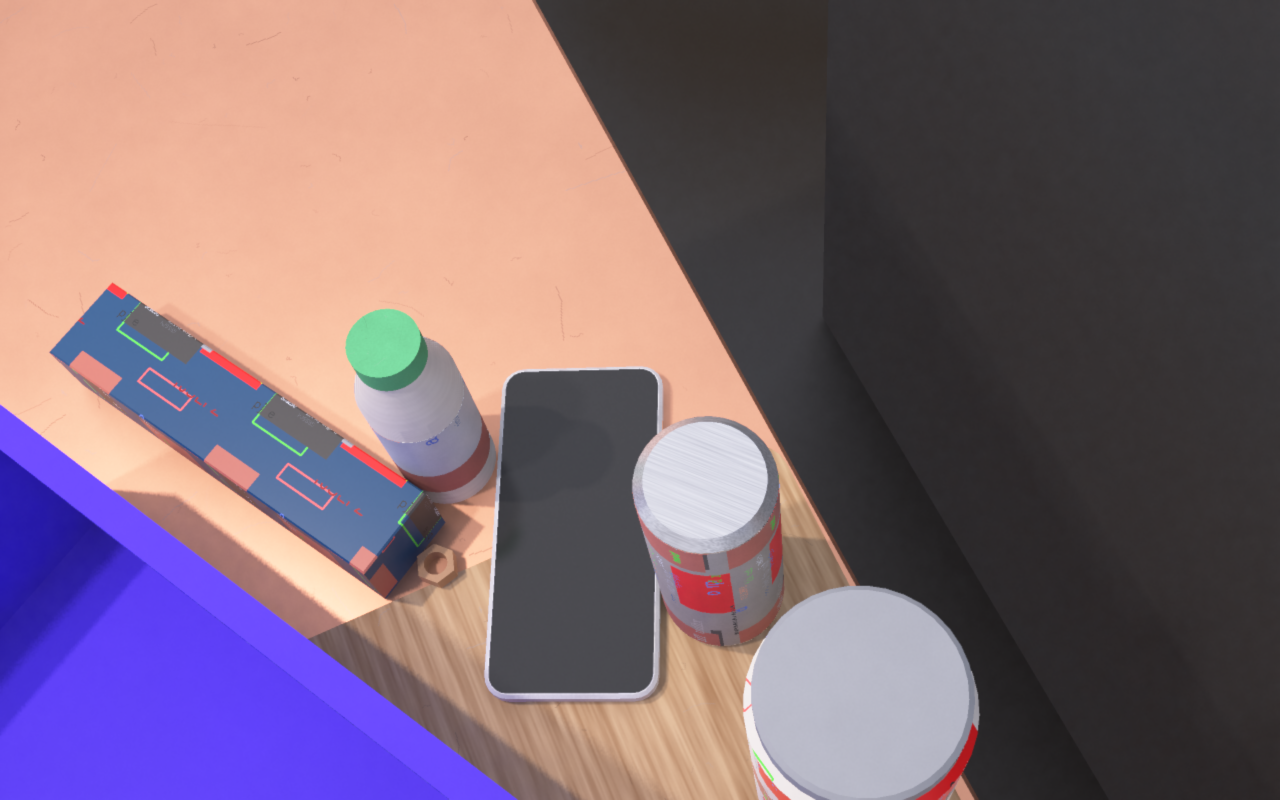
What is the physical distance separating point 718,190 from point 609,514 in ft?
3.818

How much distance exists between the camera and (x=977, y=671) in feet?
5.054

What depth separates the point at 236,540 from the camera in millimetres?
703

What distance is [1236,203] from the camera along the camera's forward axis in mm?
764

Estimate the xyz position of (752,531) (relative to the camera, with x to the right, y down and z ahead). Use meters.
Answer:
(0.040, 0.047, 0.542)

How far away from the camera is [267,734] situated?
66.1 cm

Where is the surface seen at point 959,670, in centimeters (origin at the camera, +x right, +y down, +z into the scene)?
(10.3, 8.7, 49.2)

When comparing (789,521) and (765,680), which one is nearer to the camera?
(765,680)

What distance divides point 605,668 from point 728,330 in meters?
1.095

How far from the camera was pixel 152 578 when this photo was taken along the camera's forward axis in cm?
69.6

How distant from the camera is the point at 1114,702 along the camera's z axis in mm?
1323

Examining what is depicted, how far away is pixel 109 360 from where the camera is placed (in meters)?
0.705

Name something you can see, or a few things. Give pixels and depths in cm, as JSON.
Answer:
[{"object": "nut", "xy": [433, 555], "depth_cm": 68.5}, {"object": "phone", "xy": [573, 539], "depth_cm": 67.8}]

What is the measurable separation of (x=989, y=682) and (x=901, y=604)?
3.565 feet

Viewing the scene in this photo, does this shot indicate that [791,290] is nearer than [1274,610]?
No

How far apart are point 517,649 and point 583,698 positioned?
36 millimetres

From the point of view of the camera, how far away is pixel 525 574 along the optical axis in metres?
0.673
